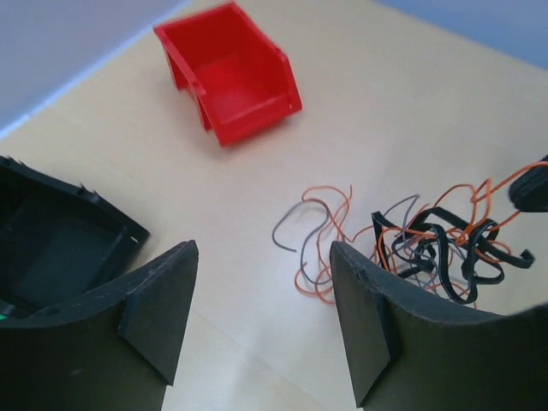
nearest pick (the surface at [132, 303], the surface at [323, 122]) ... the surface at [132, 303]
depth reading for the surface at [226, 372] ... 0.318m
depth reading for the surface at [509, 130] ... 0.465m
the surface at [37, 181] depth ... 0.325m
